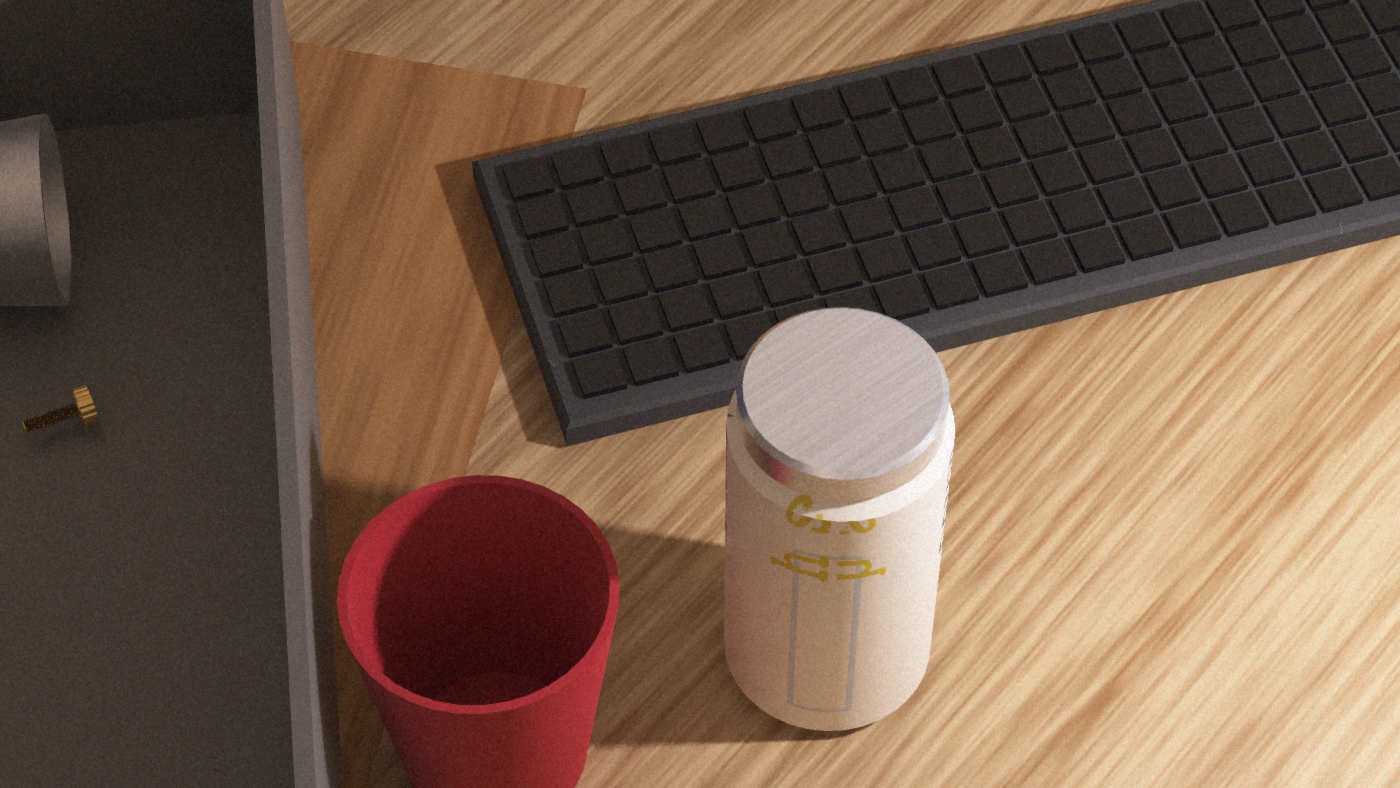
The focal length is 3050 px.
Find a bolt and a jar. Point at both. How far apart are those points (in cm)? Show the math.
Bolt: at (55, 416), depth ~ 108.1 cm
Jar: at (835, 516), depth ~ 91.2 cm
Offset in the image plane ~ 27.0 cm
Depth offset = 108.1 - 91.2 = 16.9 cm
Distance = sqrt(offset in the image plane**2 + depth offset**2) = sqrt(27.0**2 + 16.9**2) = 31.9 cm
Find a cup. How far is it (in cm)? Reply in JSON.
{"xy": [482, 630], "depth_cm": 101.3}
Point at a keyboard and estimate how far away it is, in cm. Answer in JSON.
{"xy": [950, 194], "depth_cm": 113.5}
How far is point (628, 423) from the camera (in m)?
1.09
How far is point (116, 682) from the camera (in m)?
1.03
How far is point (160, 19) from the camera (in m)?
1.13
